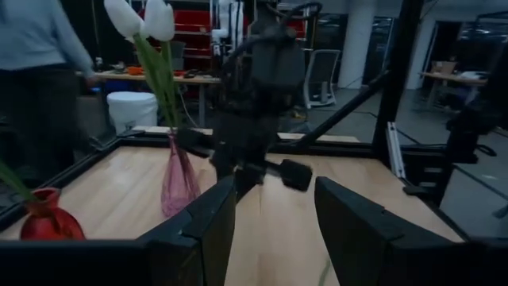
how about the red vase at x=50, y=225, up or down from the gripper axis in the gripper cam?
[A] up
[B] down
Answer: B
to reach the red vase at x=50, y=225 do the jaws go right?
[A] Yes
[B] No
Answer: B
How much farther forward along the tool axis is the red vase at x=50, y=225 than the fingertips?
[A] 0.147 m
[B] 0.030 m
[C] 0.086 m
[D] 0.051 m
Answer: A
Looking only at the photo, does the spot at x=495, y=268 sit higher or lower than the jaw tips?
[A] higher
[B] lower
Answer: B
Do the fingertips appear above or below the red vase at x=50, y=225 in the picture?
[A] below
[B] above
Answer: B
